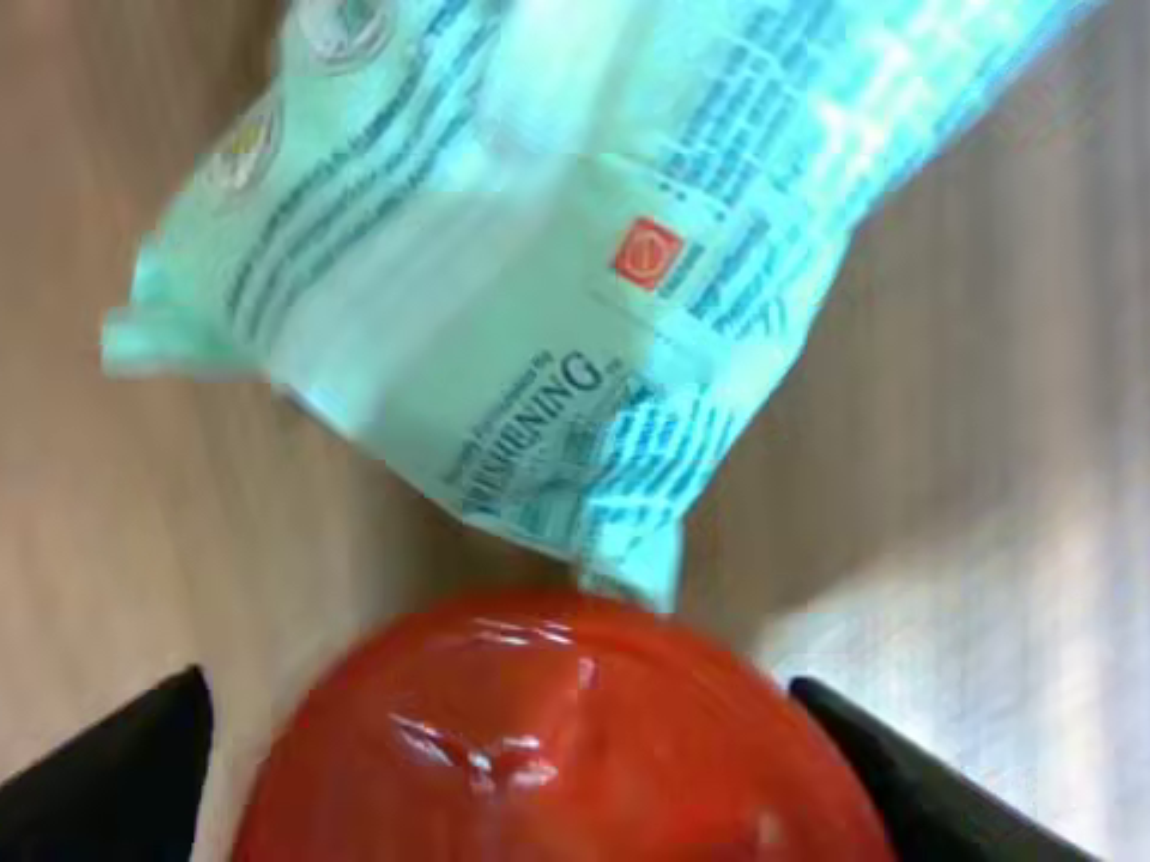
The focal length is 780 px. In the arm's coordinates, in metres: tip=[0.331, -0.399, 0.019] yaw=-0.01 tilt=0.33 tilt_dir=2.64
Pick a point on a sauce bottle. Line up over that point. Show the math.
Sauce bottle: pixel (537, 743)
Where the gripper would land: (492, 713)
Gap right in the picture ≈ 0.009 m
Gap up in the picture ≈ 0.007 m, ignoring height (the point only appears below the landing spot because of the viewpoint)
Picture right, in the arm's axes = (cos(yaw), sin(yaw)) = (cos(-0.01), sin(-0.01)) = (1.000, -0.010)
Picture up, in the arm's axes = (-sin(yaw), cos(yaw)) = (0.010, 1.000)
Move = gap right · picture right + gap up · picture up = 0.009 · (1.000, -0.010) + 0.007 · (0.010, 1.000) = (0.009, 0.007) m
Target = tip + move = (0.331, -0.399) + (0.009, 0.007) = (0.340, -0.392) m
Distance to move = √(0.009² + 0.007²) = 0.011 m
Lined up before the move (within 0.02 m)? 0.011 < 0.02, so yes
